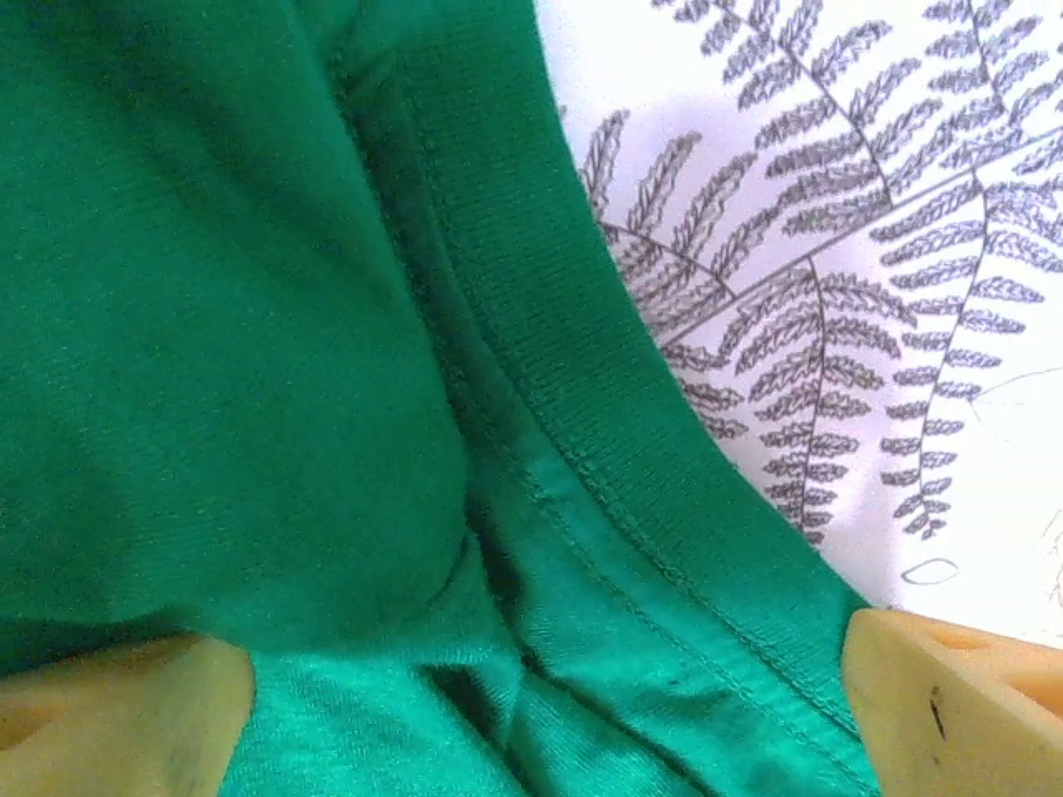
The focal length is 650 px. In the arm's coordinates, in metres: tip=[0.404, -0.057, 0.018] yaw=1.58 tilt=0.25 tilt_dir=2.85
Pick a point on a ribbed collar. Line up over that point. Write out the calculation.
Ribbed collar: at (548, 367)
Where the gripper would land: (543, 635)
Gap right in the image ~ 0.001 m
Gap up in the image ~ 0.041 m
Image right, in the arm's axes = (cos(yaw), sin(yaw)) = (cos(1.58), sin(1.58)) = (-0.009, 1.000)
Image up, in the arm's axes = (-sin(yaw), cos(yaw)) = (-1.000, -0.009)
Move = gap right * image right + gap up * image up = 0.001 * (-0.009, 1.000) + 0.041 * (-1.000, -0.009) = (-0.041, 0.001) m
New position = tip + move = (0.404, -0.057) + (-0.041, 0.001) = (0.363, -0.056) m
Length of the move = sqrt((-0.041)**2 + 0.001**2) = 0.041 m
Lined up before the move (within 0.02 m)? 0.041 >= 0.02, so no
